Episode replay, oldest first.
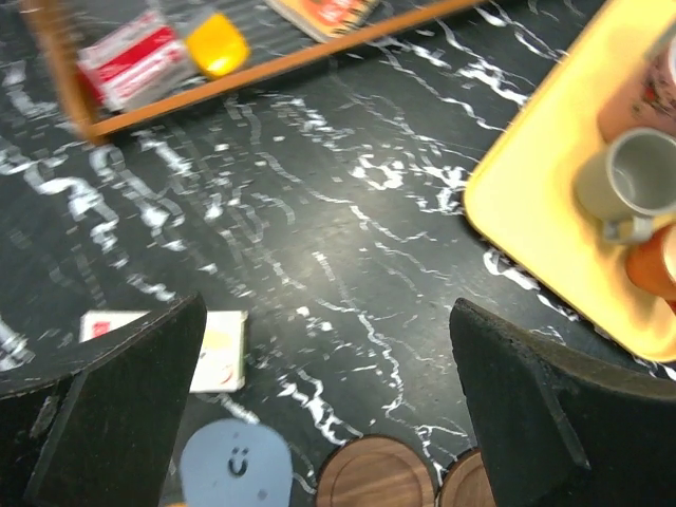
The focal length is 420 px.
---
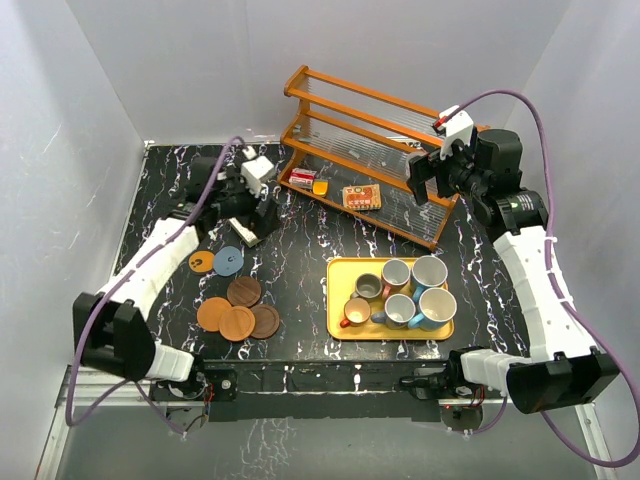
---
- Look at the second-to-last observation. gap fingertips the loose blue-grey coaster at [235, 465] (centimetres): 22.4
